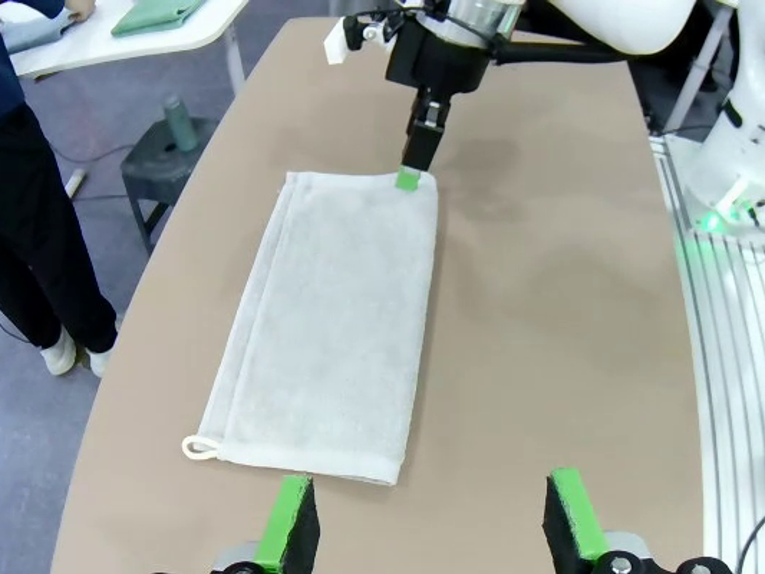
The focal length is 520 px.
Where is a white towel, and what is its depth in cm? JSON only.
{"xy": [315, 380], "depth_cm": 46.8}
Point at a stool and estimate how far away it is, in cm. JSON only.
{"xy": [155, 168], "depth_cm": 121.3}
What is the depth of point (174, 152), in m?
1.244
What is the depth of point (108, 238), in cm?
163.0
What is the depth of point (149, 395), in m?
0.455
